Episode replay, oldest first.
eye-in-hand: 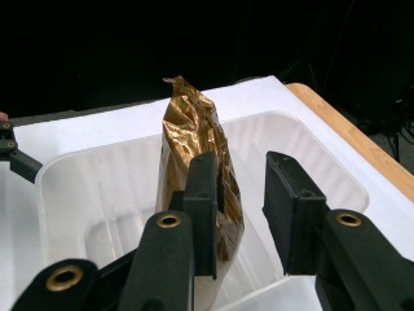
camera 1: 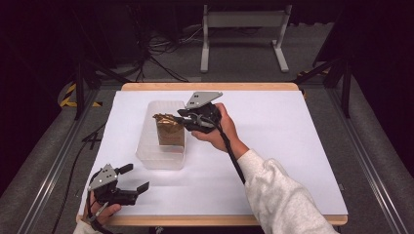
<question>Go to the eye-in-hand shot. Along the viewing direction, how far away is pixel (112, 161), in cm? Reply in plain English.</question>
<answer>Looks like 24.6 cm.</answer>
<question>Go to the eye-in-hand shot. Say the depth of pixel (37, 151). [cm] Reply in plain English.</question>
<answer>Depth: 34.8 cm.</answer>
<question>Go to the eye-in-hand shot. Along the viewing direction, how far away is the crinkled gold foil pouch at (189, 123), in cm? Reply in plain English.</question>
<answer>The depth is 13.2 cm.</answer>
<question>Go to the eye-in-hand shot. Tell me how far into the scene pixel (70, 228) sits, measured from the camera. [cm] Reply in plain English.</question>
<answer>Roughly 23.8 cm.</answer>
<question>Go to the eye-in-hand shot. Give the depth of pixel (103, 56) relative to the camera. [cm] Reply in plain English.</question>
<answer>It's 114.7 cm away.</answer>
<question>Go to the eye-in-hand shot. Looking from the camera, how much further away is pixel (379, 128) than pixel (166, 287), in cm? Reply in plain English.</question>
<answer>Around 144.7 cm deeper.</answer>
